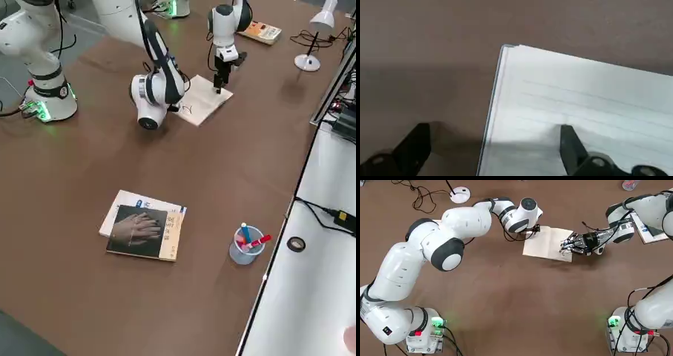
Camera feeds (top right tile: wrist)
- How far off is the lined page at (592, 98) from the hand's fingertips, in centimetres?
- I estimate 6.9 centimetres.
